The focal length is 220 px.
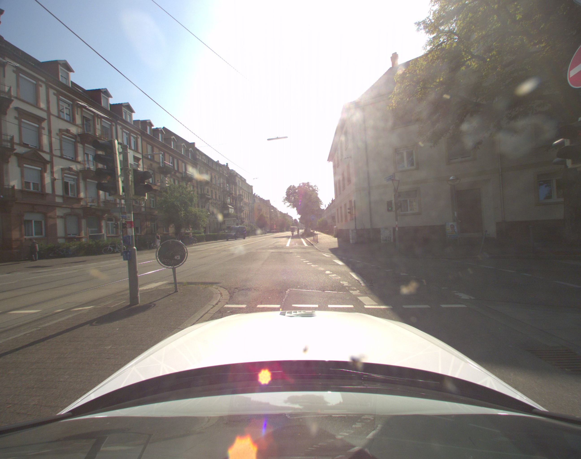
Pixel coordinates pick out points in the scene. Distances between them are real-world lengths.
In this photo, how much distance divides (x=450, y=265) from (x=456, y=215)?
5.88 m

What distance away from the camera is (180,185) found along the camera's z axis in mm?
32248

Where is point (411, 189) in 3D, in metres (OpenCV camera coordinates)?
(7.95, -2.62, 14.77)

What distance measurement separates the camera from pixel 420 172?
47.6 feet

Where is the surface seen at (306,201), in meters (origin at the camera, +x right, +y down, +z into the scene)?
(2.55, -5.49, 45.63)

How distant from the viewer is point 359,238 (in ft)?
53.1

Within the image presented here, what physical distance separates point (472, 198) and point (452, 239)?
2874 mm

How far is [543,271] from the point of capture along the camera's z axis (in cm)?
569

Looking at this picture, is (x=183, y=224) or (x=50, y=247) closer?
(x=50, y=247)

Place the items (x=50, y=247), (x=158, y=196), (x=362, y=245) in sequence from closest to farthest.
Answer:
(x=362, y=245) → (x=50, y=247) → (x=158, y=196)

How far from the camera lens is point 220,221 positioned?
55.8 meters

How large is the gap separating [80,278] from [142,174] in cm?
721

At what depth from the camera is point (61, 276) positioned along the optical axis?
901 centimetres

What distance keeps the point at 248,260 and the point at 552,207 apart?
16.0 metres

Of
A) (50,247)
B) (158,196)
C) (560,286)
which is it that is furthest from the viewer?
(158,196)

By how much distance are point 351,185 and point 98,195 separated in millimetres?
26443

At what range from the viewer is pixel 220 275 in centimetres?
706

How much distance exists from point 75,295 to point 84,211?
22.2m

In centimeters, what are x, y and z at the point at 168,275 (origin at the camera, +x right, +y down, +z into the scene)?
(-472, 173, 813)

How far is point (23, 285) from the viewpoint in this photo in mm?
7585

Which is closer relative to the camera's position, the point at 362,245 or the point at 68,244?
the point at 362,245

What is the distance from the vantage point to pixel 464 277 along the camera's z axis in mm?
5678

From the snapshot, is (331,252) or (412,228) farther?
(412,228)
